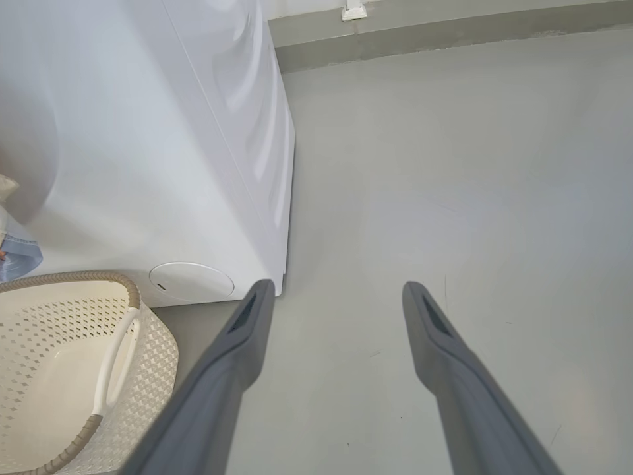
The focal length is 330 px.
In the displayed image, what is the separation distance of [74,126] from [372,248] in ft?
1.318

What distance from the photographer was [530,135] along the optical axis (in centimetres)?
60.5

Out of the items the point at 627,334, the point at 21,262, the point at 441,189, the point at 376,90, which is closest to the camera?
the point at 21,262

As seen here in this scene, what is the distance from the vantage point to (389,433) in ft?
1.174

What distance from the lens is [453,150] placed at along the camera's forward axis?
0.621m

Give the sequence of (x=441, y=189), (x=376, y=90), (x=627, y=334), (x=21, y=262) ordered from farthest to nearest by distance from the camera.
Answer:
(x=376, y=90), (x=441, y=189), (x=627, y=334), (x=21, y=262)

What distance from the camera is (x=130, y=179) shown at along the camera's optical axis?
0.299m

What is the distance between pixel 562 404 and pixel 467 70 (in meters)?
0.758

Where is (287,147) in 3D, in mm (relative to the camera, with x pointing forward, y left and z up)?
(606, 52, 167)

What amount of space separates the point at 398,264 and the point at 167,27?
0.401 meters

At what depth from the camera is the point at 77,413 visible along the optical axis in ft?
1.469

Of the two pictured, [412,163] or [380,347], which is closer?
[380,347]

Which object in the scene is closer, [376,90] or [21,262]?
[21,262]

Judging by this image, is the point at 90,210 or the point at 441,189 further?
the point at 441,189

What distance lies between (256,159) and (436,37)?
0.713m

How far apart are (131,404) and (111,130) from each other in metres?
0.271

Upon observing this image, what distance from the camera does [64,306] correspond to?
45.5 cm

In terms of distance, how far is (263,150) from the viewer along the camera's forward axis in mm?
448

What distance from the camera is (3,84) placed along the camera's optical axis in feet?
0.794

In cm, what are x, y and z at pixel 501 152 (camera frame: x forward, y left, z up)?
(59.2, -35.1, 15.9)

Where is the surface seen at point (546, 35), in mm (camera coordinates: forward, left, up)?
(816, -618, 540)

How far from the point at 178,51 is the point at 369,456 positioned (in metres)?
0.428

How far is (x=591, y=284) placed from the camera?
0.411 meters
